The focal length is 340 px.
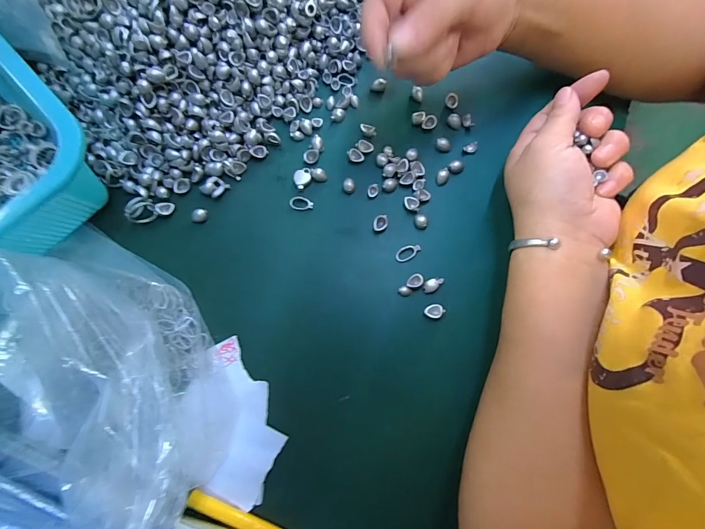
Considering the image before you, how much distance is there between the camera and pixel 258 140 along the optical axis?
271 millimetres

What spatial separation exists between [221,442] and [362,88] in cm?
29.0

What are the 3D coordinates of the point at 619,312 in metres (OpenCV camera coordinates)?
(0.138, 0.025, 0.175)

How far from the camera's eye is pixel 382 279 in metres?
0.256

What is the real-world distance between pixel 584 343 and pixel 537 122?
159mm

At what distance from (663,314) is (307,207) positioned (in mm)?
220

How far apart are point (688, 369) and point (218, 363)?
0.822 ft

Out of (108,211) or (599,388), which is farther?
(108,211)

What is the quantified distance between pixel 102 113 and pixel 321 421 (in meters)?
0.281

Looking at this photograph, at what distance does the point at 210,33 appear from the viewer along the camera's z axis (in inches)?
10.04

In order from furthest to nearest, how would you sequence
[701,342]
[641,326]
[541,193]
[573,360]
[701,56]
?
1. [701,56]
2. [541,193]
3. [573,360]
4. [641,326]
5. [701,342]

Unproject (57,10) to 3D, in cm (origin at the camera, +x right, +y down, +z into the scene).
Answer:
(-22.6, -19.4, 25.9)

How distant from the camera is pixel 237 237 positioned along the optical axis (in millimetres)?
258

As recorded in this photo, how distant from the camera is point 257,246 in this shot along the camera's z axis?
0.849 feet

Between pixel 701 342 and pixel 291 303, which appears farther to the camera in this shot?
pixel 291 303

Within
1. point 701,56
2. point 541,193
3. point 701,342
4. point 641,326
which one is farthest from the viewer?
point 701,56

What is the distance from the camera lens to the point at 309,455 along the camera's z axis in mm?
225

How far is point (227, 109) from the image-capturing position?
26.6 cm

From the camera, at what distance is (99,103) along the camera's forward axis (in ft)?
0.840

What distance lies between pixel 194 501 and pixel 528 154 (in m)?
0.305

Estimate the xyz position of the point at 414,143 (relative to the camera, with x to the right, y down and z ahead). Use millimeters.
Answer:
(51, -99, 278)

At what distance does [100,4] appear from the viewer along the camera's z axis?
0.241 metres
